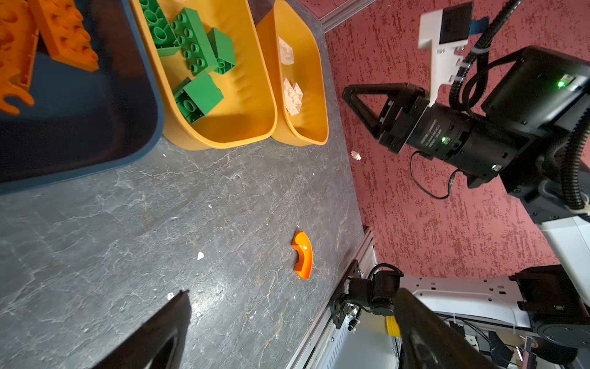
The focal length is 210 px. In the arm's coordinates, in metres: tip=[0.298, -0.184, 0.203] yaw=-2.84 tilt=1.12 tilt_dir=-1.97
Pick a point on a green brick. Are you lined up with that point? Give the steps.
Green brick: at (222, 44)
Spot straight below the gripper: (137, 272)
Offset right in the picture ≈ 0.037 m
Offset up in the picture ≈ 0.277 m
Picture right, in the arm's axes = (cos(yaw), sin(yaw)) = (cos(-2.84), sin(-2.84)) = (-0.955, -0.297)
Picture up, in the arm's axes = (-sin(yaw), cos(yaw)) = (0.297, -0.955)
Move = offset right * picture right + offset up * picture up = 0.037 * (-0.955, -0.297) + 0.277 * (0.297, -0.955) = (0.047, -0.276) m
Goal = tip + move = (0.298, -0.184) + (0.047, -0.276) = (0.345, -0.460) m
Distance to move = sqrt(0.047^2 + (-0.276)^2) = 0.280 m
Lined up (within 0.02 m)? 0.280 >= 0.02, so no
